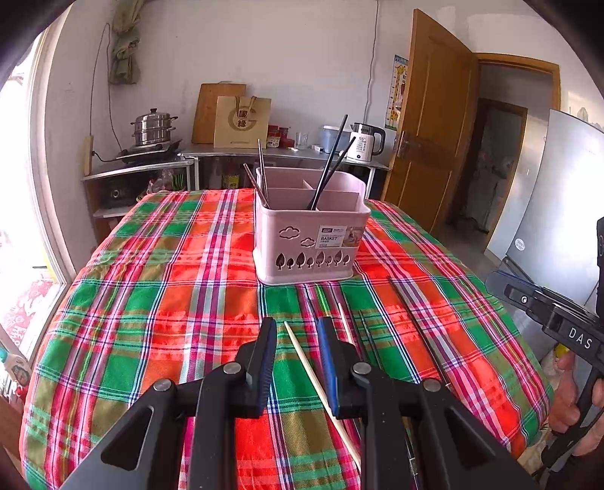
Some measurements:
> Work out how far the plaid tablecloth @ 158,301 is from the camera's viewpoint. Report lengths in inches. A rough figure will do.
approx. 10 inches
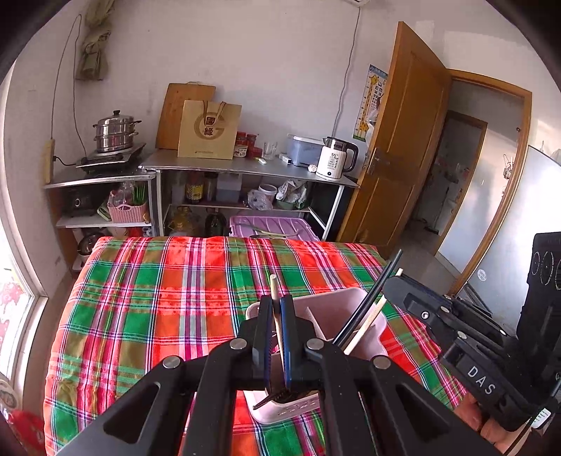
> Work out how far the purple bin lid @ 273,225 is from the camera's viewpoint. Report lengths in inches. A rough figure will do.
approx. 55 inches
